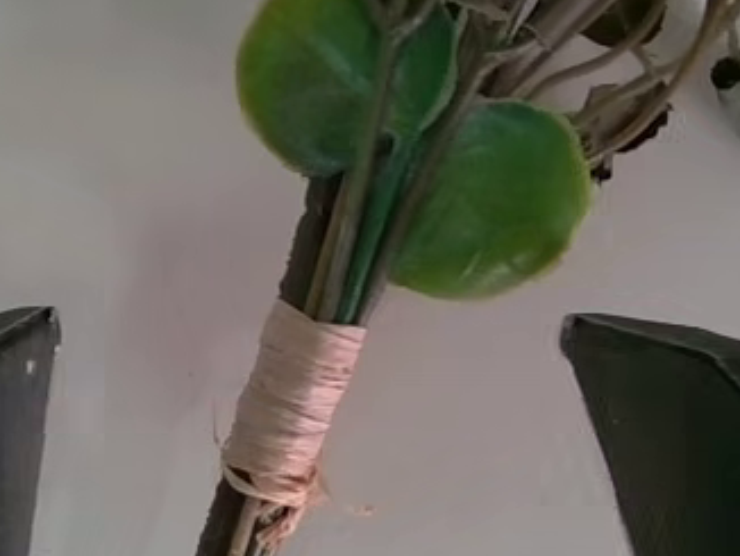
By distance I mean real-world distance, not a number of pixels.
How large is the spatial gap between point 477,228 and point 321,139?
0.022m

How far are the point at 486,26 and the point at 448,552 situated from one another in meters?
0.073

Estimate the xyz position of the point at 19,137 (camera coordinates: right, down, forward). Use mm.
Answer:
(-56, -22, 136)

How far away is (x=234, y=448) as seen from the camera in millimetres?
116

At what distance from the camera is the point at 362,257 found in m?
0.114

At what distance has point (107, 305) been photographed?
0.444ft

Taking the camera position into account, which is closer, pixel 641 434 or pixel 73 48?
pixel 641 434

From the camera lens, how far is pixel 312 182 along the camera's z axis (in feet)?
0.385

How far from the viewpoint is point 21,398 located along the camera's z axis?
90 mm

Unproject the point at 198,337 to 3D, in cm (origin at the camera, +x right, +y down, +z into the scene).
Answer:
(-2.6, 0.9, 13.6)

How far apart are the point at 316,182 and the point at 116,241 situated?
0.127 feet

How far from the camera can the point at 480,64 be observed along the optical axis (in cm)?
11.3

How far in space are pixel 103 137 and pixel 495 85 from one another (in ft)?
0.201

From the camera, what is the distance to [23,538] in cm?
9.2

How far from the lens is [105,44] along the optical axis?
5.46 inches

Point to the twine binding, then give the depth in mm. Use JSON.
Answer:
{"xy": [291, 402], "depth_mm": 114}

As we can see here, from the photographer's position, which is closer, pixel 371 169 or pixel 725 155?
pixel 371 169
